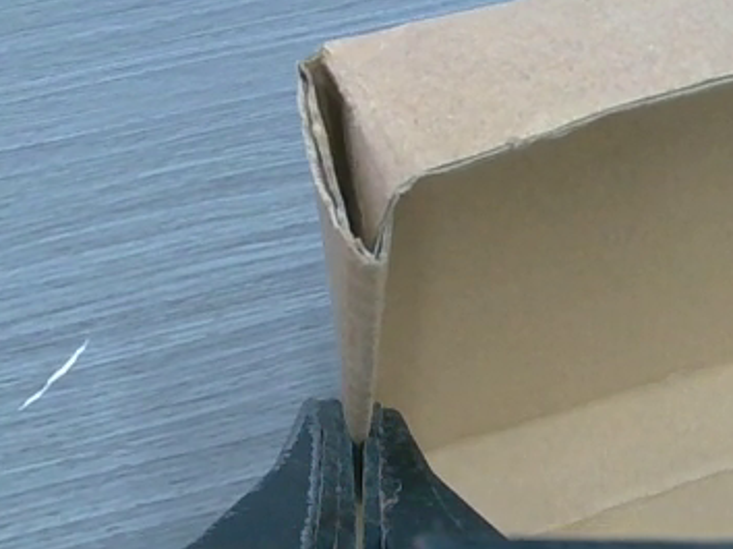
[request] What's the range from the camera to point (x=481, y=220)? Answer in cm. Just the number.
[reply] 13.8
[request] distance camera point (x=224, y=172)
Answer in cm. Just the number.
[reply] 26.7
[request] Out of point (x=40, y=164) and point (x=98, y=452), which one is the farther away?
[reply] point (x=40, y=164)
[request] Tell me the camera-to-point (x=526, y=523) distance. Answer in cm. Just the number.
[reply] 19.4
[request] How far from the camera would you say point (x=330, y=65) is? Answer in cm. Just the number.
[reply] 11.9
